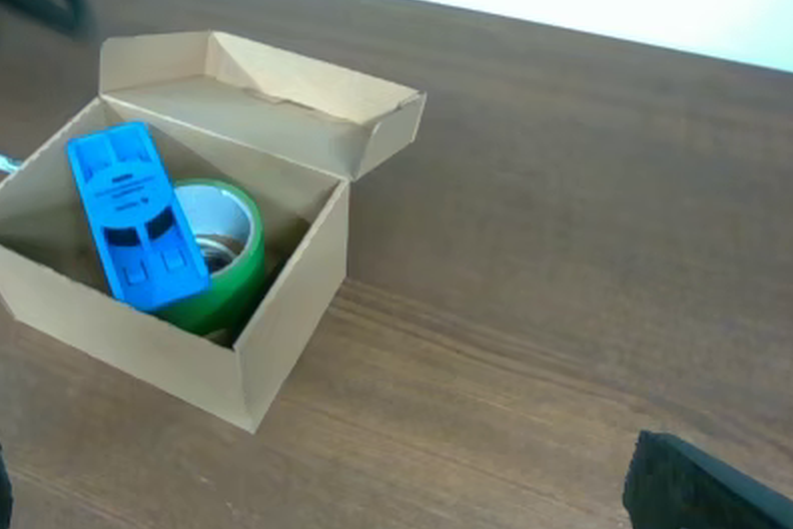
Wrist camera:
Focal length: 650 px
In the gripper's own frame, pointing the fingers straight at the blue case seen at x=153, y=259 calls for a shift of 9.9 centimeters left and 10.2 centimeters down.
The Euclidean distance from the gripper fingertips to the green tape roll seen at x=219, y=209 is 34.4 centimeters.
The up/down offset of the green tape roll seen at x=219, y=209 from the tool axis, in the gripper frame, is 9.8 centimeters down.
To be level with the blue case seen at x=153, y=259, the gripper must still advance 25.8 centimeters.
